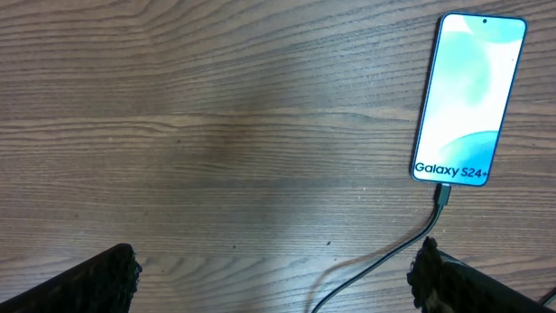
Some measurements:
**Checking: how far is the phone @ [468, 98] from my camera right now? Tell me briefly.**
It's 27.3 cm away.

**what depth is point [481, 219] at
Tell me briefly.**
Around 30.4 cm.

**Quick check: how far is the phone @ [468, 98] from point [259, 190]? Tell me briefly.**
~22.3 cm

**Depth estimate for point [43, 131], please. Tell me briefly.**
That's 31.5 cm.

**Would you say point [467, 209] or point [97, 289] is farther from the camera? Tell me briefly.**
Probably point [467, 209].

